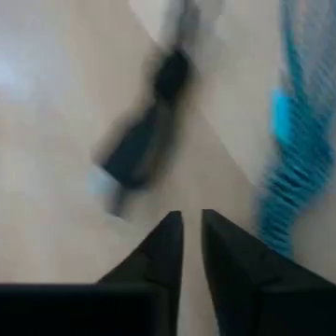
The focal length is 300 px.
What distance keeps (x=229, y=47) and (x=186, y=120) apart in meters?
0.04

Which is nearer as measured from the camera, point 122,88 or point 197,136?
point 197,136

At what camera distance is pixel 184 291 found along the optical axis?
0.13 meters

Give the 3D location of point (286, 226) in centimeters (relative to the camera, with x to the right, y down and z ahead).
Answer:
(4.3, 2.1, 11.0)

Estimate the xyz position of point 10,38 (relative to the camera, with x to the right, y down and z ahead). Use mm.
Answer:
(-133, -109, 251)

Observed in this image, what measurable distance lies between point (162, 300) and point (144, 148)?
4.11 inches

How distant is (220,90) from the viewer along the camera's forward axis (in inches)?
5.41

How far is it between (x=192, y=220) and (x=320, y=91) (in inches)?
2.82

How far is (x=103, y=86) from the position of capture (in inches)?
7.03

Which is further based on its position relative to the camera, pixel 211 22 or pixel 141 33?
pixel 141 33

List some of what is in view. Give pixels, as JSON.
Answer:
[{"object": "teal cable", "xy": [286, 215]}]

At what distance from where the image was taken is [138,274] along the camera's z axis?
0.06 m

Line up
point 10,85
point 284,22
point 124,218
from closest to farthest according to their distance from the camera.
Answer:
1. point 284,22
2. point 124,218
3. point 10,85

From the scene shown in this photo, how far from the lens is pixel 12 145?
216mm

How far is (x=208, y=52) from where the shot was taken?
0.14 metres

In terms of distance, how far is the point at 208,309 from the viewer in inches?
4.71

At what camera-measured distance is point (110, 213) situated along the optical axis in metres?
0.16

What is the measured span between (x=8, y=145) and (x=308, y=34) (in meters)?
0.20
